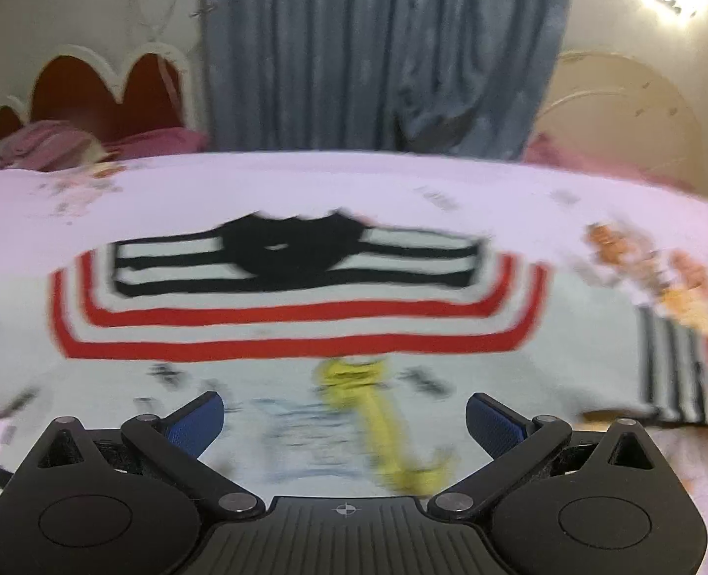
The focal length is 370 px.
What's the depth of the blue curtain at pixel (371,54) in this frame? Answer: Approx. 126.8 centimetres
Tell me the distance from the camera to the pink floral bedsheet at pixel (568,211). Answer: Approx. 47.8 centimetres
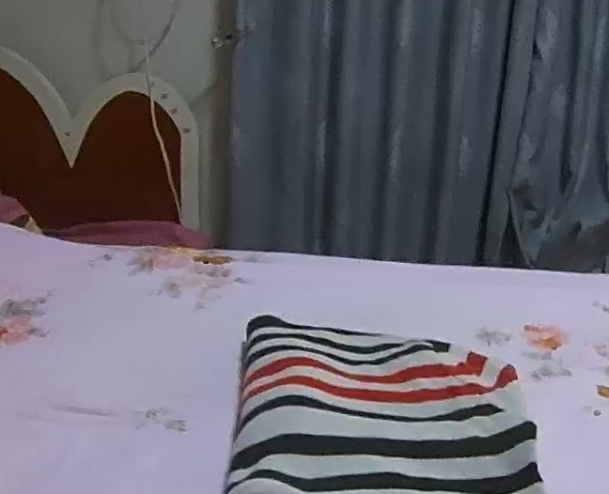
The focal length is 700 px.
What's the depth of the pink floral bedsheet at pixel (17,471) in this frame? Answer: Approx. 48.6 centimetres
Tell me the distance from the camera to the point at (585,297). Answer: Approx. 86.3 centimetres
